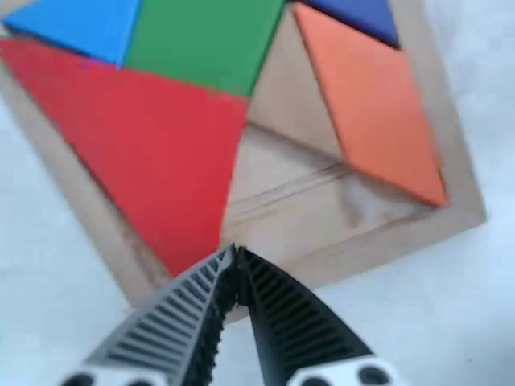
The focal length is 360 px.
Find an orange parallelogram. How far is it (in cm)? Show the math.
Location: (375, 112)
Edges: (331, 117), (415, 88)
Span in pixels = √((415 - 331)² + (117 - 88)²) = 89 px
True span ≈ 2.6 cm
Depth = focal length × true span / span in pixels = 360 × 2.6 / 89 = 10.5 cm
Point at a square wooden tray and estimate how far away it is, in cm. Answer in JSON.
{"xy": [459, 211], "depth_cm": 11.6}
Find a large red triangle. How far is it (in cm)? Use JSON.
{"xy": [161, 153], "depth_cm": 11.3}
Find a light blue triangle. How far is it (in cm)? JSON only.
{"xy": [84, 25], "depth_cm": 9.9}
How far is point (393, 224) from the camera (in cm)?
11.9
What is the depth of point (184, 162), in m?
0.114
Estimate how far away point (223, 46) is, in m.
0.101
